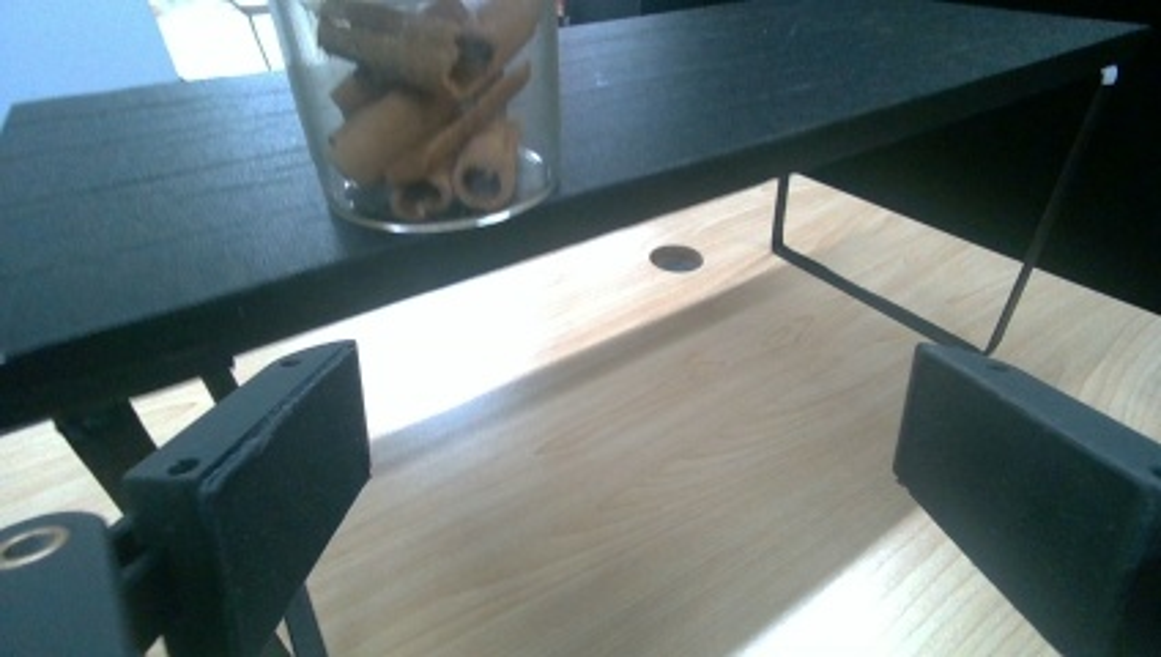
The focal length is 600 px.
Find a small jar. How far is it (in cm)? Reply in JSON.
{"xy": [425, 88], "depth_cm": 12.5}
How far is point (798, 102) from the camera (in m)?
0.22
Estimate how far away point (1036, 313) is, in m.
0.48
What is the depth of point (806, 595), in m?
0.29
